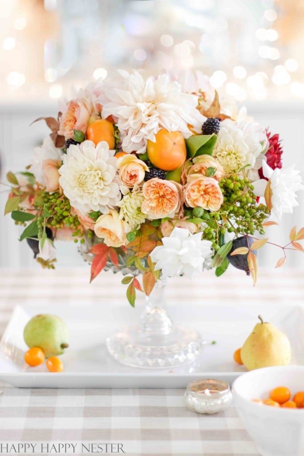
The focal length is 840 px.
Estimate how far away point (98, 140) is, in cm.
111.6
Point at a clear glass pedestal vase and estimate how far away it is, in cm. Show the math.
Location: (155, 338)
Endpoints: (106, 344), (197, 333)
Span in the image = sqrt((197 - 106)^2 + (344 - 333)^2) = 92 px
Real span ≈ 13.7 cm
Distance from the camera = focal length * real span / span in the image = 840 * 13.7 / 92 = 125.1 cm
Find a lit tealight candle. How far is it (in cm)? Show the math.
Location: (208, 396)
Endpoints: (184, 396), (231, 395)
Span in the image = sqrt((231 - 184)^2 + (396 - 395)^2) = 47 px
Real span ≈ 5.9 cm
Distance from the camera = focal length * real span / span in the image = 840 * 5.9 / 47 = 105.4 cm
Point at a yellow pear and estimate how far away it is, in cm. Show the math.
Location: (265, 347)
Endpoints: (241, 356), (288, 340)
Span in the image = sqrt((288 - 241)^2 + (356 - 340)^2) = 50 px
Real span ≈ 6.9 cm
Distance from the camera = focal length * real span / span in the image = 840 * 6.9 / 50 = 115.9 cm
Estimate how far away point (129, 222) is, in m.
1.105
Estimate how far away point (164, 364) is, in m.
1.200
